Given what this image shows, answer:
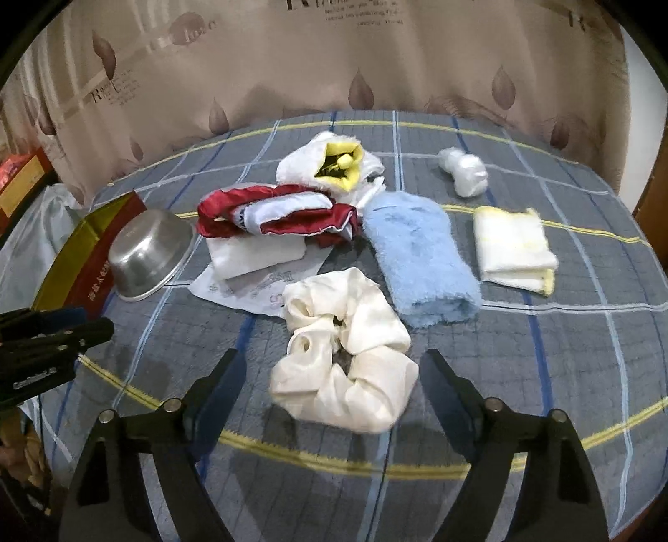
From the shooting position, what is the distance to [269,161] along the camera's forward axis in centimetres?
33.2

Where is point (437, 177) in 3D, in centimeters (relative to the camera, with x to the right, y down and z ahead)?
(12.0, -12.0, 25.9)

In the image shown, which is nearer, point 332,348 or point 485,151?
point 332,348

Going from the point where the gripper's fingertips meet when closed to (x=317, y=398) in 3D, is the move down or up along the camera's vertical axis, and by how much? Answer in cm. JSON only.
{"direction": "down", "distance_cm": 1.9}

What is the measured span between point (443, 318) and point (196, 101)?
0.570 metres

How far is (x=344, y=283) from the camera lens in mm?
152

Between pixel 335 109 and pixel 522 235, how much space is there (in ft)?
1.272

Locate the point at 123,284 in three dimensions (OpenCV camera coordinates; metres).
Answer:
(-0.224, 0.002, 0.208)

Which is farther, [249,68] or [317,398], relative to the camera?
[249,68]

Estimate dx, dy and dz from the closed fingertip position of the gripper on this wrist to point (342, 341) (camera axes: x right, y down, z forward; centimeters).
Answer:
(0.4, -0.4, 1.2)

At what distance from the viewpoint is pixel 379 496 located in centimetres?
10.0

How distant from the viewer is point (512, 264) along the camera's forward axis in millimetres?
155

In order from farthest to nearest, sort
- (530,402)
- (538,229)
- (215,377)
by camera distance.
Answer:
(538,229), (530,402), (215,377)

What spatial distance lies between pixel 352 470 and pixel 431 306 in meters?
0.103

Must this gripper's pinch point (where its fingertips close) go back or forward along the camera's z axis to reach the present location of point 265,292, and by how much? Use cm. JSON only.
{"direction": "forward", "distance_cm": 5.1}

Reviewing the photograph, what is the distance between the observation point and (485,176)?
8.22 inches

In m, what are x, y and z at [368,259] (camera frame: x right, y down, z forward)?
(0.027, -0.018, 0.201)

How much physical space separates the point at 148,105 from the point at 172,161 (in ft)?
0.548

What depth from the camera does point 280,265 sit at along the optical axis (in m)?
0.188

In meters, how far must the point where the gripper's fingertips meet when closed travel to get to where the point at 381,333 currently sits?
0.028

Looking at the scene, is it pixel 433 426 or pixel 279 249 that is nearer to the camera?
pixel 433 426

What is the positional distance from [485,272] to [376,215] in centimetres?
9.2

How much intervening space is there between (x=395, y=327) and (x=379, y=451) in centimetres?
7.1

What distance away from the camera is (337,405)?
11.3 centimetres

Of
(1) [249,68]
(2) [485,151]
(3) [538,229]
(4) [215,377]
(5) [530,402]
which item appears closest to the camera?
(4) [215,377]

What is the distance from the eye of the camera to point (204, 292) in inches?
7.55

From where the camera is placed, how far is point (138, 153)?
0.469m
